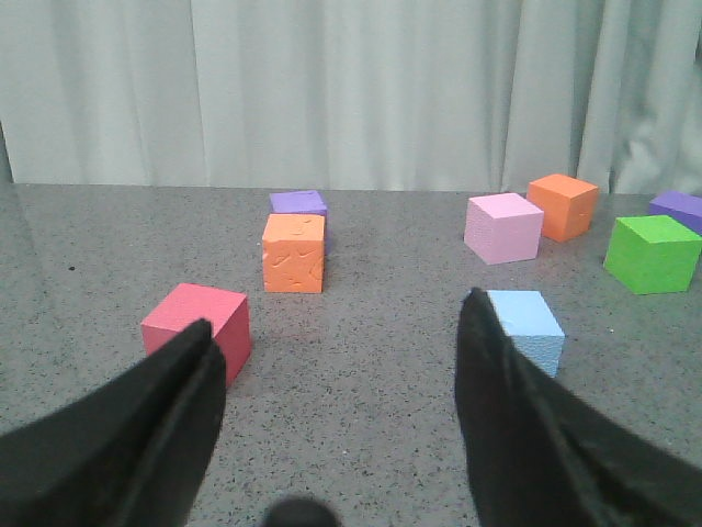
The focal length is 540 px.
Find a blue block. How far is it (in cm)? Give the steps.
Position in the image: (524, 315)
Endpoints: (510, 291), (557, 370)
Apparent size = √((557 − 510)² + (370 − 291)²) = 92 px
True size ≈ 7.2 cm
Depth = focal length × true size / apparent size = 540 × 7.2 / 92 = 42.3 cm
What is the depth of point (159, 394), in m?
0.09
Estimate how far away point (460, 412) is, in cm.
11.7
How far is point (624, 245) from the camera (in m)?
0.57
